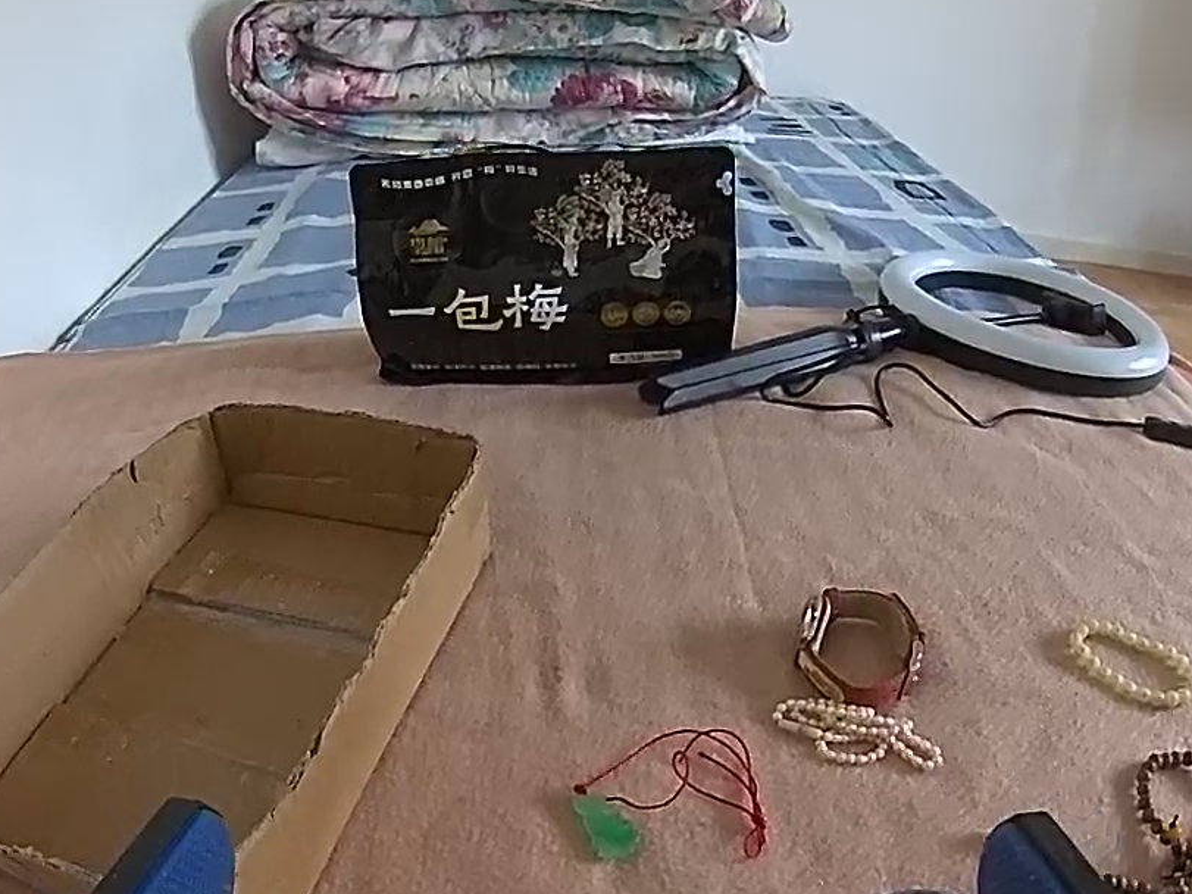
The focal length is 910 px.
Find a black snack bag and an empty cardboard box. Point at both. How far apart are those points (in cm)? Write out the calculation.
Black snack bag: pixel (547, 284), depth ~ 54.2 cm
Empty cardboard box: pixel (213, 644), depth ~ 38.5 cm
Gap across the image ~ 25.2 cm
Depth gap = 54.2 - 38.5 = 15.7 cm
Total distance = sqrt(gap across the image**2 + depth gap**2) = sqrt(25.2**2 + 15.7**2) = 29.7 cm
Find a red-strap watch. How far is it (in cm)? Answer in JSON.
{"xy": [863, 640], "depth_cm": 39.7}
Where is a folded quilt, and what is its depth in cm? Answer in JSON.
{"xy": [500, 41], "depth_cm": 104.5}
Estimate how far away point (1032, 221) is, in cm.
170.1
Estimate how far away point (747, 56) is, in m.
1.07
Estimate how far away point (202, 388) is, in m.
0.58
